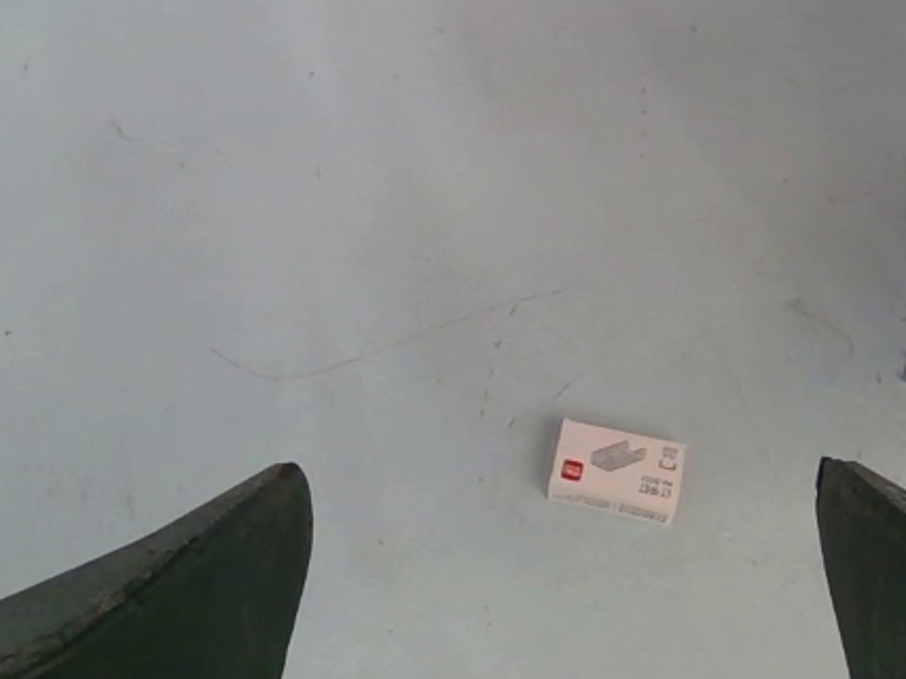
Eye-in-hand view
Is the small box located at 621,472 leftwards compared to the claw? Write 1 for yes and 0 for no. 0
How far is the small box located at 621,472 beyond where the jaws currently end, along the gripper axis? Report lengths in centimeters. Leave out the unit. 13.0
